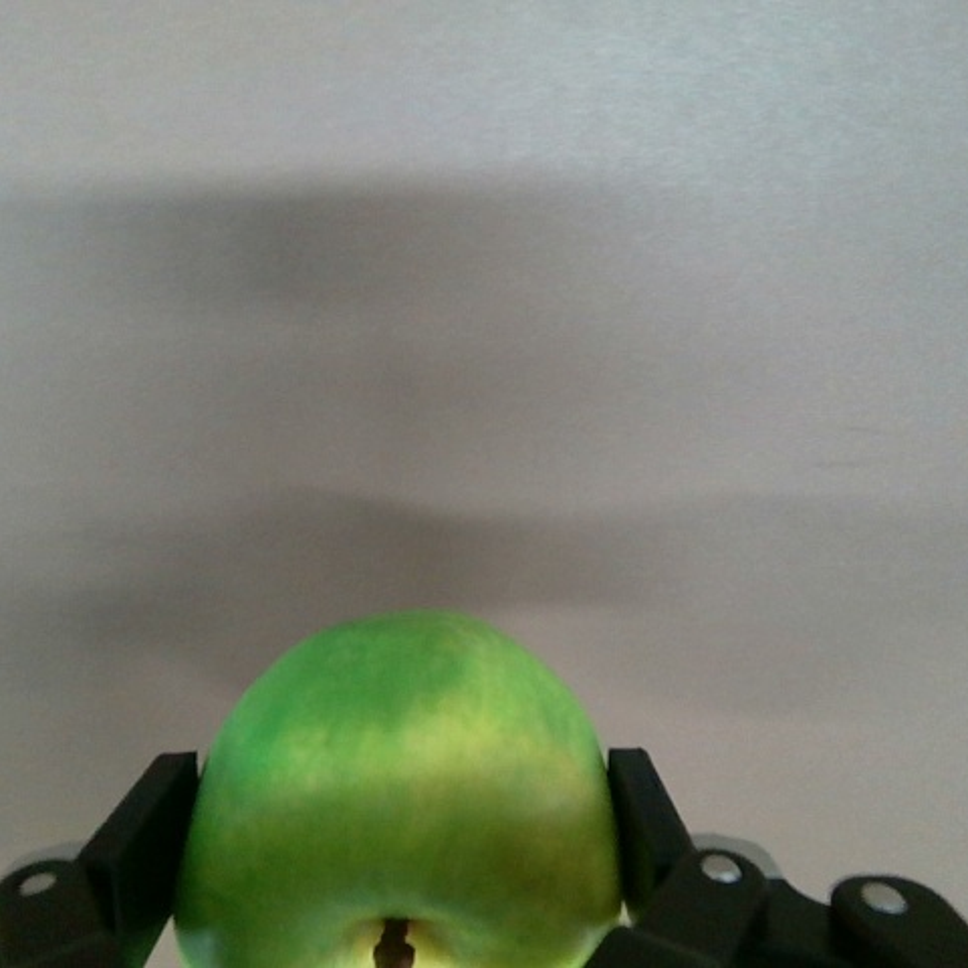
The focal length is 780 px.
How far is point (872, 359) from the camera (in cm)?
22.0
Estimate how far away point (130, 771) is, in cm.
29.8
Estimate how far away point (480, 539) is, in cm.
24.9
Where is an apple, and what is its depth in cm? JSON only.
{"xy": [402, 787], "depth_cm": 11.8}
